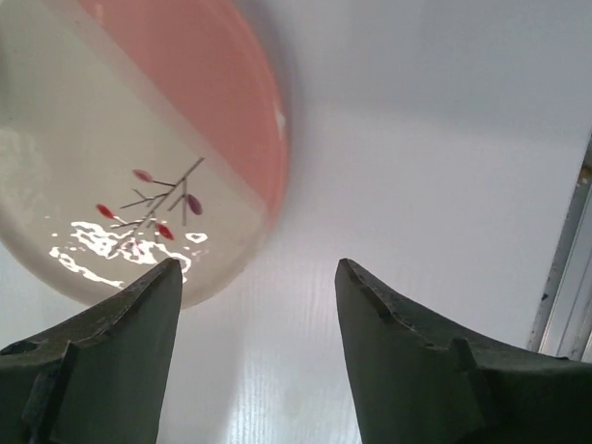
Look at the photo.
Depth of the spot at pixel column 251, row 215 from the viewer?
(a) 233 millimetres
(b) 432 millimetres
a
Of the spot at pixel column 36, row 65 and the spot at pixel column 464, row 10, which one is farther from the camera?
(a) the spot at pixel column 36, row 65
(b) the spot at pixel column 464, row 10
a
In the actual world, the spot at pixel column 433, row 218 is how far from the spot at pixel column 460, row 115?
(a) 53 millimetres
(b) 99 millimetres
a
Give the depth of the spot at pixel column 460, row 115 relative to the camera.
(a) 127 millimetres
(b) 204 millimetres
b
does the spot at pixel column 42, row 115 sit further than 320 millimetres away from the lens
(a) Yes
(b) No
b
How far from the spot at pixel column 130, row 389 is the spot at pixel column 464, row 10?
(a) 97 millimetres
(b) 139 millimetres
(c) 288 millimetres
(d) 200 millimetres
d
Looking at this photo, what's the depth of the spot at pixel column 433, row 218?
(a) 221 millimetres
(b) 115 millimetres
a
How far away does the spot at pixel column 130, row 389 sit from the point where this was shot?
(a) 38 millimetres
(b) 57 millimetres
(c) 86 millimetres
c
